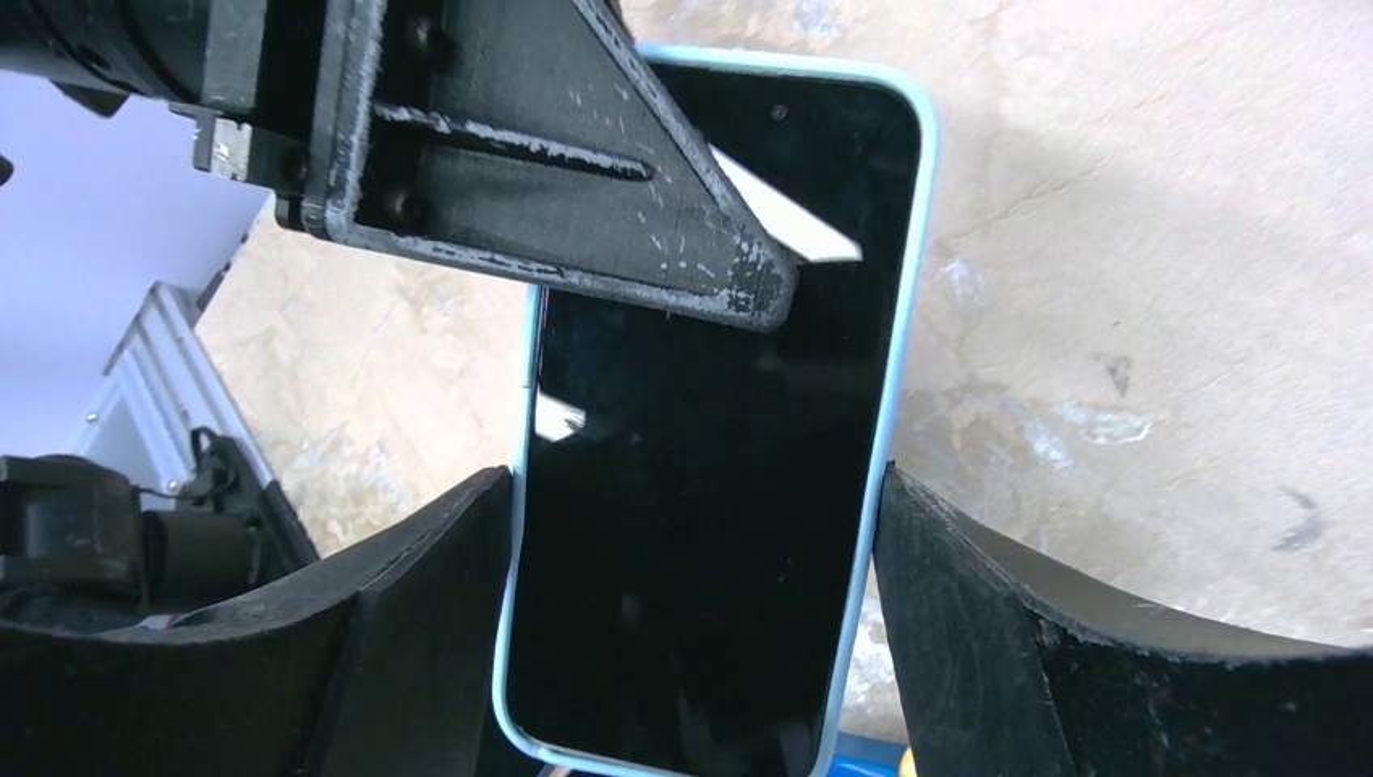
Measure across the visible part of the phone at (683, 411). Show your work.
Real size ≈ 7.0 cm
Endpoints: (526, 386), (885, 444)
Size in pixels = √((885 − 526)² + (444 − 386)²) = 364 px
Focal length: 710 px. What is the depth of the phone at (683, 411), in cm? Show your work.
Depth = focal length × real size / size in pixels = 710 × 7.0 / 364 = 13.7 cm
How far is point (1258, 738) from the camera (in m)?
0.049
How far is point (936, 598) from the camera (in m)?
0.105
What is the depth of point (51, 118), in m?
0.490
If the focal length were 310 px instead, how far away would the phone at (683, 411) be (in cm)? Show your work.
Depth = focal length × real size / size in pixels = 310 × 7.0 / 364 = 6.0 cm
